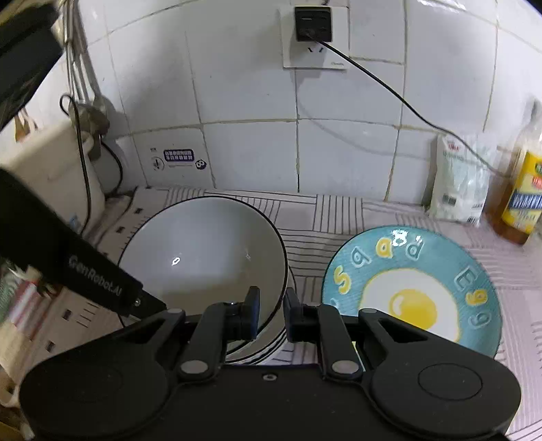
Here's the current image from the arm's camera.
point (361, 116) camera depth = 0.33 m
camera-to-point (175, 232) distance = 0.18 m
less depth (point (174, 387) vs point (171, 63)) = Point (174, 387)
true distance point (96, 313) to point (78, 149) = 0.26 m
point (96, 313) range from camera = 0.27 m
sensor-to-point (78, 149) distance = 0.32 m
point (461, 135) range from camera = 0.28 m
